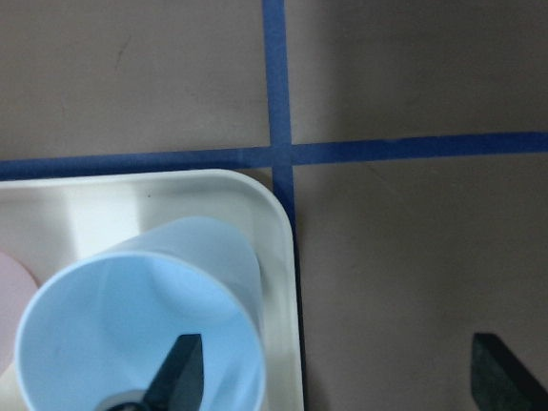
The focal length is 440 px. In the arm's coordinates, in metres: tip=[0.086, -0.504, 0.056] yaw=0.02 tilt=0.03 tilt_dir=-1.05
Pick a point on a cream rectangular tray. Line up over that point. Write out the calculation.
Cream rectangular tray: pixel (55, 220)
Where the gripper would land: (331, 283)
Error right in the picture ≈ -0.131 m
Error up in the picture ≈ 0.036 m
Picture right, in the arm's axes = (cos(yaw), sin(yaw)) = (cos(0.02), sin(0.02)) = (1.000, 0.020)
Picture up, in the arm's axes = (-sin(yaw), cos(yaw)) = (-0.020, 1.000)
Move = error right × picture right + error up × picture up = -0.131 × (1.000, 0.020) + 0.036 × (-0.020, 1.000) = (-0.132, 0.033) m
New position = tip + move = (0.086, -0.504) + (-0.132, 0.033) = (-0.046, -0.471) m
Length of the move = √((-0.132)² + 0.033²) = 0.136 m
Lined up to begin with (within 0.02 m)? 0.136 ≥ 0.02, so no
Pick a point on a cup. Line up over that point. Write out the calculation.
Cup: pixel (100, 325)
Where the gripper would land: (331, 283)
Error right in the picture ≈ -0.096 m
Error up in the picture ≈ 0.000 m
Picture right, in the arm's axes = (cos(yaw), sin(yaw)) = (cos(0.02), sin(0.02)) = (1.000, 0.020)
Picture up, in the arm's axes = (-sin(yaw), cos(yaw)) = (-0.020, 1.000)
Move = error right × picture right + error up × picture up = -0.096 × (1.000, 0.020) + 0.000 × (-0.020, 1.000) = (-0.096, -0.002) m
New position = tip + move = (0.086, -0.504) + (-0.096, -0.002) = (-0.010, -0.506) m
Length of the move = √((-0.096)² + (-0.002)²) = 0.096 m
Lined up to begin with (within 0.02 m)? 0.096 ≥ 0.02, so no
